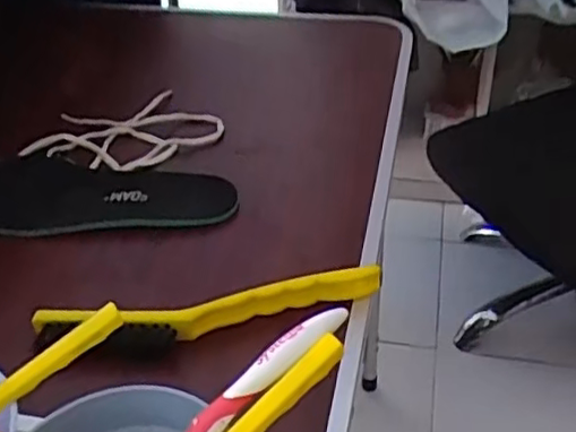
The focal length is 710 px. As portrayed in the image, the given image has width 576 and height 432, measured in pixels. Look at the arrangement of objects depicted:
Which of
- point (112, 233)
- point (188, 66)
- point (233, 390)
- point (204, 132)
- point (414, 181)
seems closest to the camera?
point (233, 390)

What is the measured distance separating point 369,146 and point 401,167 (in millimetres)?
360

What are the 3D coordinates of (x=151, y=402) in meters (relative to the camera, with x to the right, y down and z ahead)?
(-0.066, 0.090, 0.345)

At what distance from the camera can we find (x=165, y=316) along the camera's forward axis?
43.5cm

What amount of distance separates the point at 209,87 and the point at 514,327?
2.079 ft

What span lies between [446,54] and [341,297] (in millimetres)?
887

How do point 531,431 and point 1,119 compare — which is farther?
point 531,431

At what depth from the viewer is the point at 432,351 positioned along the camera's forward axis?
1169 mm

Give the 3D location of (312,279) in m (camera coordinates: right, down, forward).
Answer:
(0.016, 0.040, 0.450)

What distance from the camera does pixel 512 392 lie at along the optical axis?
108.1cm

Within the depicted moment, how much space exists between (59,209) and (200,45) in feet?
1.338

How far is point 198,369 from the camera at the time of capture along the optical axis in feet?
1.468

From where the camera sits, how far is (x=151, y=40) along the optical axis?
900mm

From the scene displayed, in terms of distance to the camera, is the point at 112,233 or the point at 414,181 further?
the point at 414,181

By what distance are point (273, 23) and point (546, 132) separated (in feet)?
1.842

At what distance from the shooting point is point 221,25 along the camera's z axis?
33.04 inches

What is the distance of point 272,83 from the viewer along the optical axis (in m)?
0.940

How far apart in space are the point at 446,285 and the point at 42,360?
112.4 cm

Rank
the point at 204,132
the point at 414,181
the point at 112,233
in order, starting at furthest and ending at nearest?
1. the point at 414,181
2. the point at 204,132
3. the point at 112,233

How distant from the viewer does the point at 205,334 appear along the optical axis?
446 millimetres

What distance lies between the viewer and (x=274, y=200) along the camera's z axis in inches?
22.33

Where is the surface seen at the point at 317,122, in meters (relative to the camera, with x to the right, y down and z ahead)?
(0.041, -0.131, 1.003)

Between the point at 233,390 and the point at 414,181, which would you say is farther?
the point at 414,181
